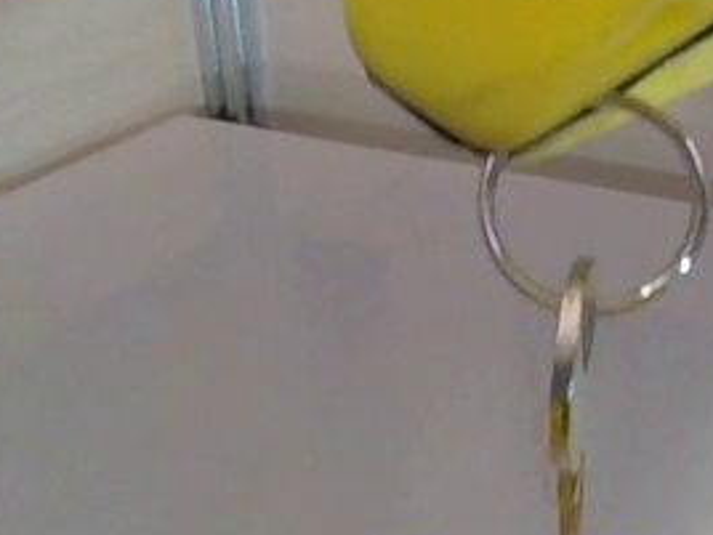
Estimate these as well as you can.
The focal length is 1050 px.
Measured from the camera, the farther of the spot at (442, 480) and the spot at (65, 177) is the spot at (65, 177).
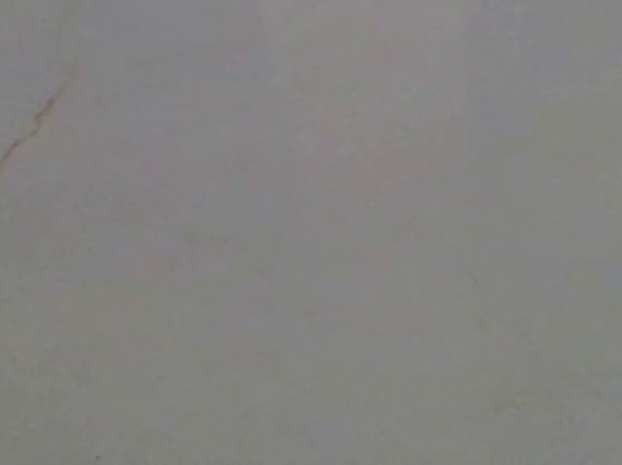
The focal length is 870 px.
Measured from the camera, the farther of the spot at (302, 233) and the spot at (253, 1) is the spot at (253, 1).
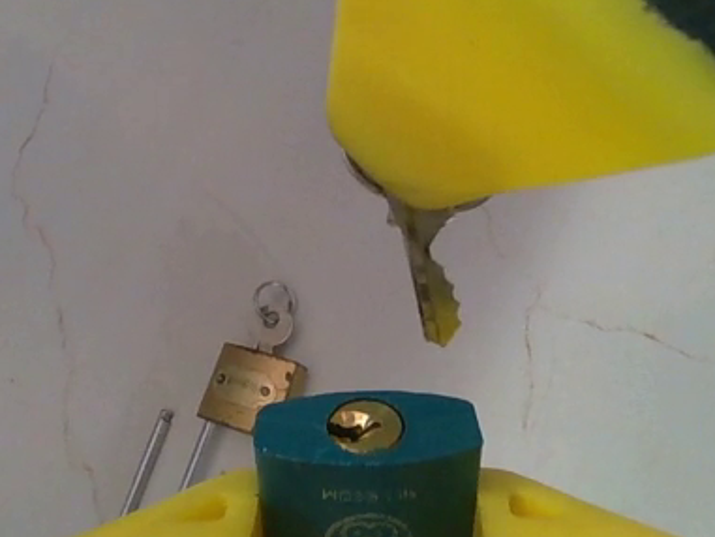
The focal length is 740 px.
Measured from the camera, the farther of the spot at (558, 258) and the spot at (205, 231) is the spot at (205, 231).
